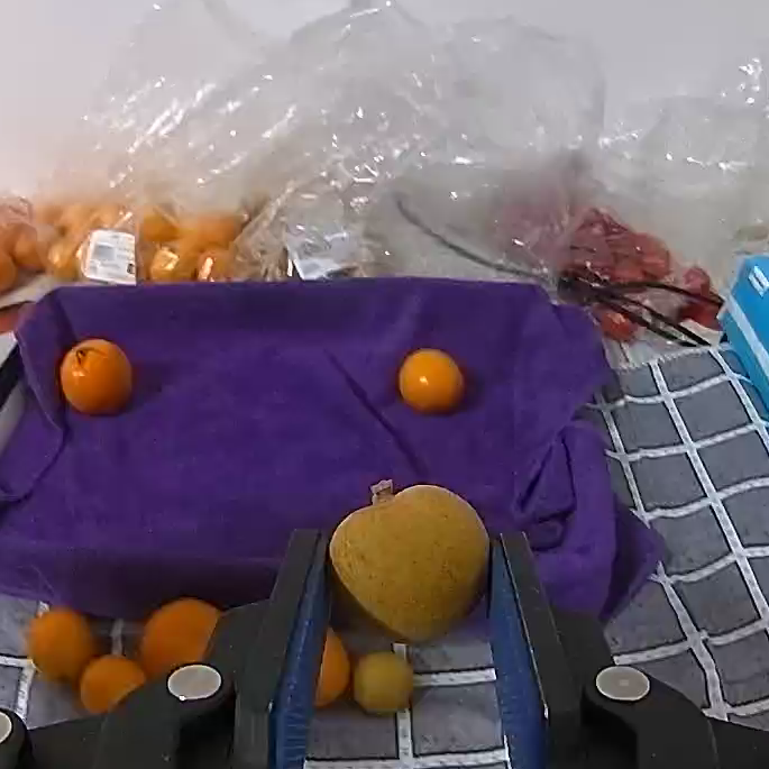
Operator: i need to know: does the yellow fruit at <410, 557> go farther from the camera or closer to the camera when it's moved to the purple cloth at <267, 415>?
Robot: farther
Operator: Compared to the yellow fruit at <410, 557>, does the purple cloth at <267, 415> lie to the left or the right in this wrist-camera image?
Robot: left
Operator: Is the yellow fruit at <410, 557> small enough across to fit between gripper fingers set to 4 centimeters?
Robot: yes
